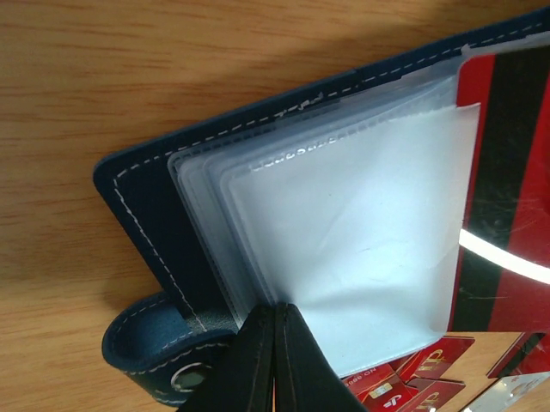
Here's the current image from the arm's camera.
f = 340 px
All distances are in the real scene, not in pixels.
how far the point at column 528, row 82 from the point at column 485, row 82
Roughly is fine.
Taking depth into account, the point at column 528, row 82 and the point at column 485, row 82 are 9 mm apart.
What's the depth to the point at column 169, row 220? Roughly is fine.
The point at column 169, row 220 sits 74 mm from the camera.
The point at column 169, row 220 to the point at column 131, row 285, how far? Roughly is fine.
The direct distance between the point at column 169, row 220 and the point at column 131, row 285 works out to 26 mm.
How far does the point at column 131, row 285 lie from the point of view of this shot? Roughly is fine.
The camera sees the point at column 131, row 285 at a depth of 87 mm.
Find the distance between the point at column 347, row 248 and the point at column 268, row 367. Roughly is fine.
The point at column 268, row 367 lies at a distance from the point at column 347, row 248 of about 36 mm.
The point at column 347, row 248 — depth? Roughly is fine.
The camera sees the point at column 347, row 248 at a depth of 86 mm.
